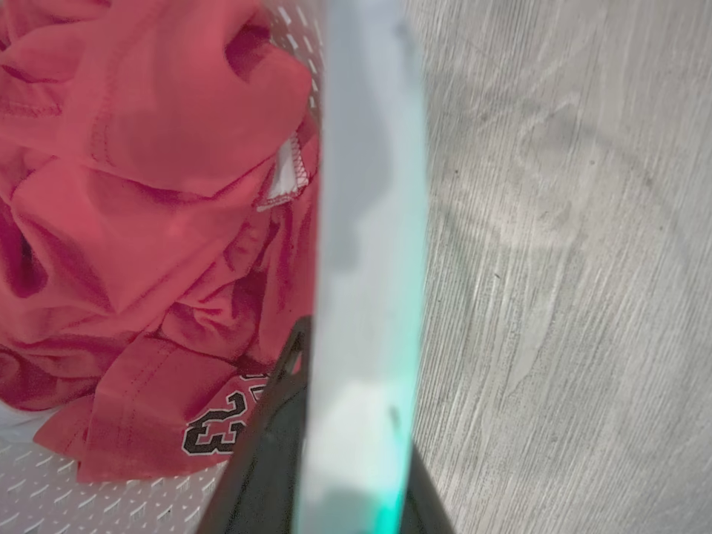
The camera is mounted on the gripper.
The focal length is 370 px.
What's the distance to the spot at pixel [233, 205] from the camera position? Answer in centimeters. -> 13.8
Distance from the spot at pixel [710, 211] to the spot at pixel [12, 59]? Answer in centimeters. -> 33.9
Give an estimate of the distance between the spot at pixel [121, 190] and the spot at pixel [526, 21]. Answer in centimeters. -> 21.0
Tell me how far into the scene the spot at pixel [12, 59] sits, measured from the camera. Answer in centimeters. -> 12.1
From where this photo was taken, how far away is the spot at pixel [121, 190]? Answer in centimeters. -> 12.9
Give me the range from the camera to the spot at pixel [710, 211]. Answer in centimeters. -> 20.9
